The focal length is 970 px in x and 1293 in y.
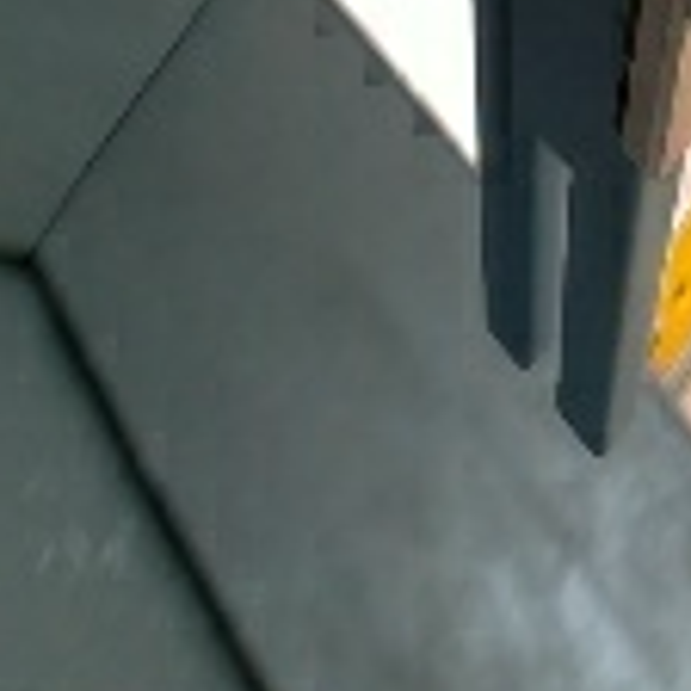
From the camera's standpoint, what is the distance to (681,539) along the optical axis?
40.6cm

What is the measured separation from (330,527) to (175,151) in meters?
0.18

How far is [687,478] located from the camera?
42.0cm

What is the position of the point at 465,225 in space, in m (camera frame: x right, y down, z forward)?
(0.061, -0.046, 0.484)

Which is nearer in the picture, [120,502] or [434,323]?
[120,502]

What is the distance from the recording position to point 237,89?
1.734ft

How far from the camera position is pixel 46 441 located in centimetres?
41.8

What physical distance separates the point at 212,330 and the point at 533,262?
0.888 ft

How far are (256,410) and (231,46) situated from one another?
0.18 metres

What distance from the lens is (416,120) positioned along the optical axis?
0.52 metres

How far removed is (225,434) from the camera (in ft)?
1.42

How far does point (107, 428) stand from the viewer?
17.62 inches

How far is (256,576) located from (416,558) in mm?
64

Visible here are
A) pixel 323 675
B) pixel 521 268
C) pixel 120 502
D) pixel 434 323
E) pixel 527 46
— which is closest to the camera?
pixel 527 46

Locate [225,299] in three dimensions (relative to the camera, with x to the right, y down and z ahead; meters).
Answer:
(-0.055, -0.017, 0.467)

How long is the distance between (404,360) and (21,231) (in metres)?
0.18

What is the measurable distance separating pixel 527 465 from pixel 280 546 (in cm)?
10.8

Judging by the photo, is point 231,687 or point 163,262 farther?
point 163,262

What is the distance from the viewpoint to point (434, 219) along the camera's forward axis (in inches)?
19.11

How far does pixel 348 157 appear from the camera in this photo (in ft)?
1.66

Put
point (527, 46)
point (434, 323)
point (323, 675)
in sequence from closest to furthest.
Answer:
point (527, 46)
point (323, 675)
point (434, 323)

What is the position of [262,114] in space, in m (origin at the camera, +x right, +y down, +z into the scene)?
(-0.043, -0.093, 0.519)

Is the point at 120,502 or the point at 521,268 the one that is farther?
the point at 120,502
